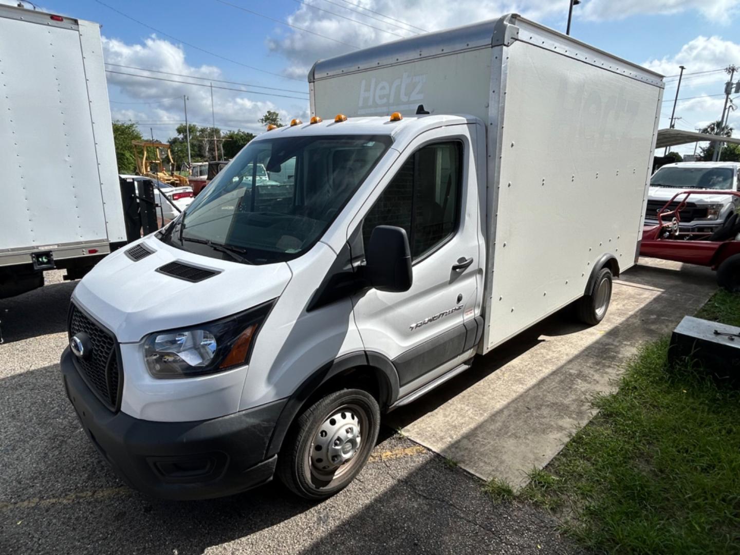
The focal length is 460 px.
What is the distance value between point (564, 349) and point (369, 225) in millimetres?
3297

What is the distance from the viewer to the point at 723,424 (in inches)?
132

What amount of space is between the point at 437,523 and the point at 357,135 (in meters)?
2.39

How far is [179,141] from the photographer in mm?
79000

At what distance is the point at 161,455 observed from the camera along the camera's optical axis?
209 cm

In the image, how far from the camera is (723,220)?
26.8 feet

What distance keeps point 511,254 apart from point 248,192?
2097 millimetres

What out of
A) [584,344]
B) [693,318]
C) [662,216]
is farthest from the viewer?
[662,216]

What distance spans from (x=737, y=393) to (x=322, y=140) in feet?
12.4

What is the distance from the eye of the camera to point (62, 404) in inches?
153

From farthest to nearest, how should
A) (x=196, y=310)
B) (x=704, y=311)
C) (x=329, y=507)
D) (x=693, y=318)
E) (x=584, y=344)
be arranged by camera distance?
(x=704, y=311), (x=584, y=344), (x=693, y=318), (x=329, y=507), (x=196, y=310)

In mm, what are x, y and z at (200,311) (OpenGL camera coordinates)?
(-785, -156, -2119)

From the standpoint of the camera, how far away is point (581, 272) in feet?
16.1

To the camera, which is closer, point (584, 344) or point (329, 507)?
point (329, 507)

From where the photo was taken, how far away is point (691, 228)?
27.0 feet

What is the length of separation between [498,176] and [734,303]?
507 centimetres

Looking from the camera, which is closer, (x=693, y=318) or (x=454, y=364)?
(x=454, y=364)

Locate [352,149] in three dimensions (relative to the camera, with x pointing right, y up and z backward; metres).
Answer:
(-0.11, 0.81, -2.87)

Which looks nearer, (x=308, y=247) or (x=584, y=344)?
(x=308, y=247)

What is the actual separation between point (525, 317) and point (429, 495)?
6.34 feet

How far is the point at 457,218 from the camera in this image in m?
3.21

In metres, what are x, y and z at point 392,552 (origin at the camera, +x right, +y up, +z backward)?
(0.12, -1.47, -2.44)

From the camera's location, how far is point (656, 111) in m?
5.71
